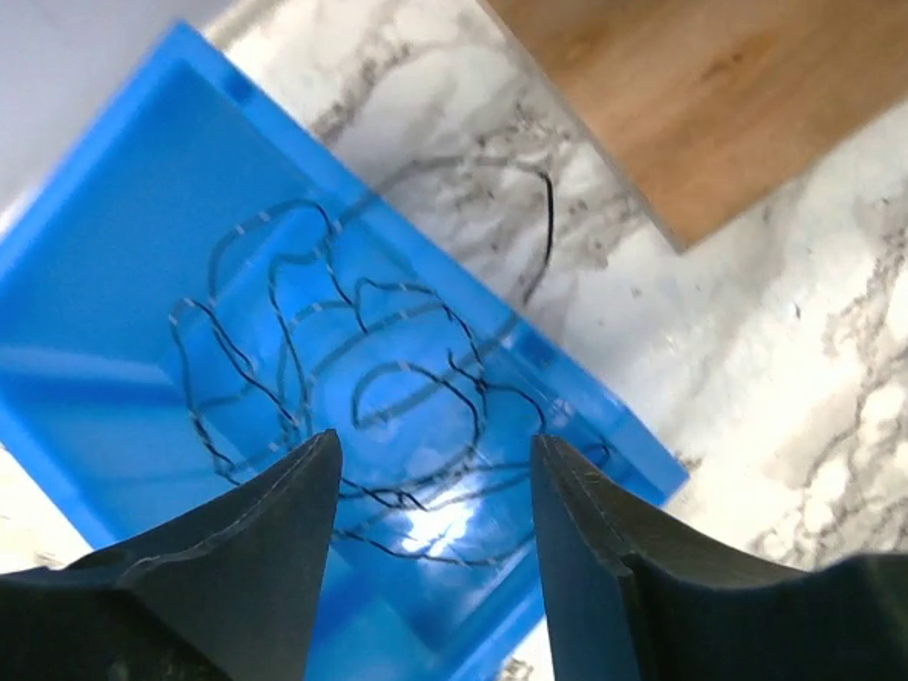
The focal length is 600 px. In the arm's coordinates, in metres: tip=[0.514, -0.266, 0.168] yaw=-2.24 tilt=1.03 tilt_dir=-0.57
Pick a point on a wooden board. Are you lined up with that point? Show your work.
Wooden board: pixel (715, 99)
Spot straight below the gripper: (500, 457)
Offset right in the image ≈ 0.102 m
Offset up in the image ≈ 0.161 m
Image right, in the arm's axes = (cos(yaw), sin(yaw)) = (cos(-2.24), sin(-2.24)) = (-0.620, -0.784)
Image up, in the arm's axes = (-sin(yaw), cos(yaw)) = (0.784, -0.620)
Move = offset right * image right + offset up * image up = 0.102 * (-0.620, -0.784) + 0.161 * (0.784, -0.620) = (0.063, -0.180) m
New position = tip + move = (0.514, -0.266) + (0.063, -0.180) = (0.577, -0.446) m
Distance to move = sqrt(0.063^2 + (-0.180)^2) = 0.191 m
Lined up (within 0.02 m)? 0.191 >= 0.02, so no
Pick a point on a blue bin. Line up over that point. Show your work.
Blue bin: pixel (125, 311)
Spot straight below the gripper: (500, 457)
Offset right in the image ≈ -0.163 m
Offset up in the image ≈ 0.065 m
Image right, in the arm's axes = (cos(yaw), sin(yaw)) = (cos(-2.24), sin(-2.24)) = (-0.620, -0.784)
Image up, in the arm's axes = (-sin(yaw), cos(yaw)) = (0.784, -0.620)
Move = offset right * image right + offset up * image up = -0.163 * (-0.620, -0.784) + 0.065 * (0.784, -0.620) = (0.152, 0.087) m
New position = tip + move = (0.514, -0.266) + (0.152, 0.087) = (0.666, -0.179) m
Distance to move = sqrt(0.152^2 + 0.087^2) = 0.175 m
Lined up before the move (within 0.02 m)? 0.175 >= 0.02, so no
